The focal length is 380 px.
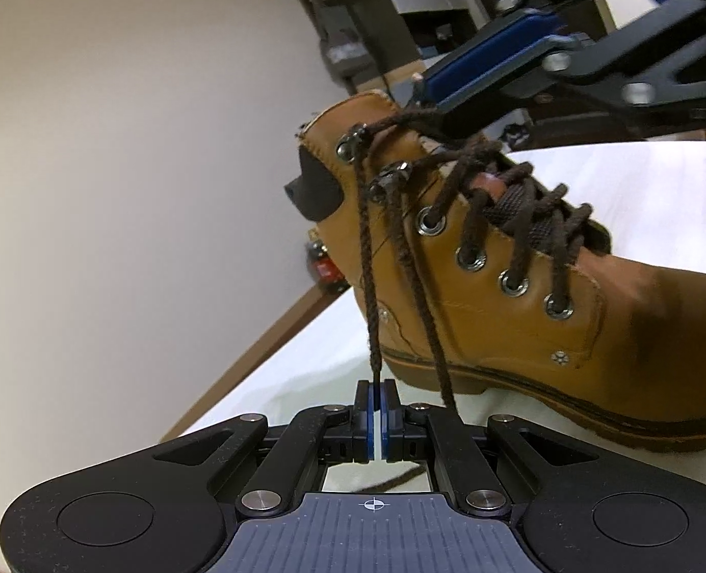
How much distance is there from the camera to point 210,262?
5.718ft

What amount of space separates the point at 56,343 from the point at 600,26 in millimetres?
4055

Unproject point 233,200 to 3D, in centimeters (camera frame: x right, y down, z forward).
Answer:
(-59.1, -42.1, 180.6)

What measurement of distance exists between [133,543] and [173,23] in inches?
83.86

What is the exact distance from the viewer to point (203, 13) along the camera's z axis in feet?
5.023

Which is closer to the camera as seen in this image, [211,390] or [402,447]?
[402,447]

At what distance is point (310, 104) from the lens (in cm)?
206.4

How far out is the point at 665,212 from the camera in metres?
0.300

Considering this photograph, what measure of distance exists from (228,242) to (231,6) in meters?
1.343

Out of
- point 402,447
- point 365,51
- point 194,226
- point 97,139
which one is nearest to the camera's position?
point 402,447

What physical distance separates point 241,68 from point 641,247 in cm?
203.0

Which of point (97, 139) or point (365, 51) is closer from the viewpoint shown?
point (97, 139)

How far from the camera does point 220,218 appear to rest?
176.5cm

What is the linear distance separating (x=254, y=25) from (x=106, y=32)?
85.3cm

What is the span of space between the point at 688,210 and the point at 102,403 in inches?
76.36

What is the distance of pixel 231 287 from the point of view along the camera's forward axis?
1.831m

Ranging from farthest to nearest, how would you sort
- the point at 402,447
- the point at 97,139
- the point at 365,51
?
the point at 365,51 > the point at 97,139 > the point at 402,447

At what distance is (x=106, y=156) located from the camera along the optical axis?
134.1 cm

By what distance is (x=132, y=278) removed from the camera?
4.881ft

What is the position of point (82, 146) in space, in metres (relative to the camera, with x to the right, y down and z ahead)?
(-1.156, -0.589, 1.254)

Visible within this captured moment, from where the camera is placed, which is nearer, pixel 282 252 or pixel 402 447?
pixel 402 447

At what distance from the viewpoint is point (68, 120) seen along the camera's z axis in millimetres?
1181

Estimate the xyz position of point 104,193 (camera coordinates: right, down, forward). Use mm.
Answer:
(-1067, -396, 1358)
